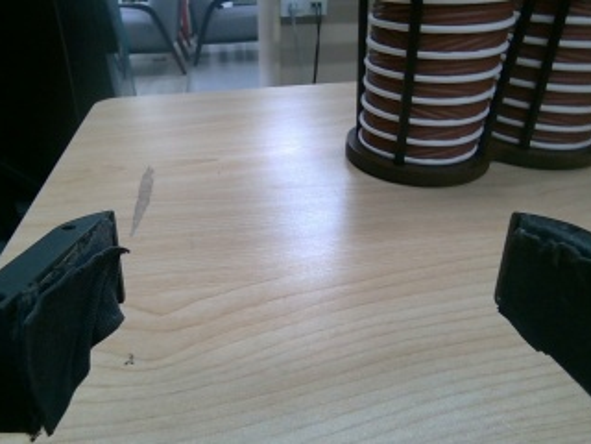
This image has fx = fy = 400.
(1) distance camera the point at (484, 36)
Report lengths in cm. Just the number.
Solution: 23.6
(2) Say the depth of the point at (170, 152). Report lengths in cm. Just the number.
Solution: 32.9
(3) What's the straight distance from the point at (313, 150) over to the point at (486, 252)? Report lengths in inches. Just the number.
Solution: 6.3
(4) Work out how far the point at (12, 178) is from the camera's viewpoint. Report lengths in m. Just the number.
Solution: 1.181
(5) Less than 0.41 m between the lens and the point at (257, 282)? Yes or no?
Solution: yes
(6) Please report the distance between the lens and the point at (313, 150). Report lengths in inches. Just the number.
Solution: 13.1
